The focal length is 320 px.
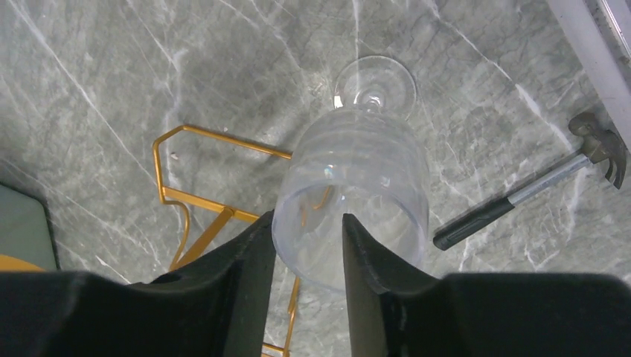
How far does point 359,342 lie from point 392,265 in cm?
2.3

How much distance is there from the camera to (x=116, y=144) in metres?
0.360

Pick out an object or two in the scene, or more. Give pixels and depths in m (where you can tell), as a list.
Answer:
- wine glass (350,187)
- rack (201,201): 0.314 m
- tabletop (112,74): 0.316 m

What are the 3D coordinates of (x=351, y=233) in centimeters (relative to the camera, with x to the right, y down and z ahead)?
(1.1, 2.0, 11.3)

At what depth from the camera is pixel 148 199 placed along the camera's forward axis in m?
0.393

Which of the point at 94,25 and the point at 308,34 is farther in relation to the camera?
the point at 94,25

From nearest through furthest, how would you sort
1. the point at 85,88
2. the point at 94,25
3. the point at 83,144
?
the point at 94,25
the point at 85,88
the point at 83,144

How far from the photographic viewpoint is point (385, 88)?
26.7cm

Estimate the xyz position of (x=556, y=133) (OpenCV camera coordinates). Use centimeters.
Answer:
(18.8, -3.5, 25.5)

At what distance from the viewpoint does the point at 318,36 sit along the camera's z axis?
258mm

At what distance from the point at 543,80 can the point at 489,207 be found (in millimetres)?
114

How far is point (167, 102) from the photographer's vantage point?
319mm

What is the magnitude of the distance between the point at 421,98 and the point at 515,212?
5.56 inches

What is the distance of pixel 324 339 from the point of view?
45.7 cm

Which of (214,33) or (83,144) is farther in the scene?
(83,144)

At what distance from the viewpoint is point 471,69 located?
246 millimetres

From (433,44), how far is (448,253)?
0.683 ft

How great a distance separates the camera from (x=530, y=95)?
0.806 feet
